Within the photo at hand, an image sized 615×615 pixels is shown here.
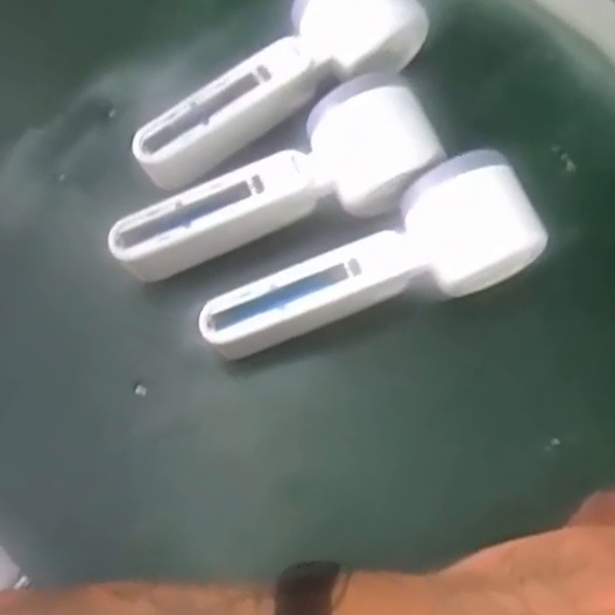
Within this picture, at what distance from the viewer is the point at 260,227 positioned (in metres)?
0.395

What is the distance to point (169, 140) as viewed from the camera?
1.282 ft

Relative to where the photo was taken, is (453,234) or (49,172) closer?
(453,234)

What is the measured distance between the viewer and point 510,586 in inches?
11.61

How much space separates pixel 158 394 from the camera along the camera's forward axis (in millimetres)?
398

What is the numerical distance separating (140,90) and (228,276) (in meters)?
0.128

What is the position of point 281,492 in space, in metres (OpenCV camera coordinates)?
(-0.012, 0.088, 0.383)

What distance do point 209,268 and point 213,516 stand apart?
0.401ft

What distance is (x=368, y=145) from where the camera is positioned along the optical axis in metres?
0.376

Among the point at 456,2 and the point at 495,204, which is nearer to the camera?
the point at 495,204

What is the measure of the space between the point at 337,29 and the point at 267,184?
0.093 metres

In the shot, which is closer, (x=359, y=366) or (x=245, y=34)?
(x=359, y=366)

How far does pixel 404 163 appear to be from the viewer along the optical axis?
374 millimetres

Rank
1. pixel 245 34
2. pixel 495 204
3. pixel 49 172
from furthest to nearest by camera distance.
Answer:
pixel 245 34
pixel 49 172
pixel 495 204

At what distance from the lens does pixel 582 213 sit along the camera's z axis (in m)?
0.406

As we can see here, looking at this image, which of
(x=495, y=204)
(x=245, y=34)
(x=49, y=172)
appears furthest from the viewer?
(x=245, y=34)

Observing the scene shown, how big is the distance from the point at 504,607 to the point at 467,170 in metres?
0.195

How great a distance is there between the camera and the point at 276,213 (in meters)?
0.390

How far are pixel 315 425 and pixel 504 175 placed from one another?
0.153 m

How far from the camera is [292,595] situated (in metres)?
0.305

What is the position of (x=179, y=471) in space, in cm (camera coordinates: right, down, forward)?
(-6.2, 7.9, 39.0)

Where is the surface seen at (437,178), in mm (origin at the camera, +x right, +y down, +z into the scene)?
(63, -62, 375)

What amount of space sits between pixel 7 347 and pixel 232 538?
14.7cm
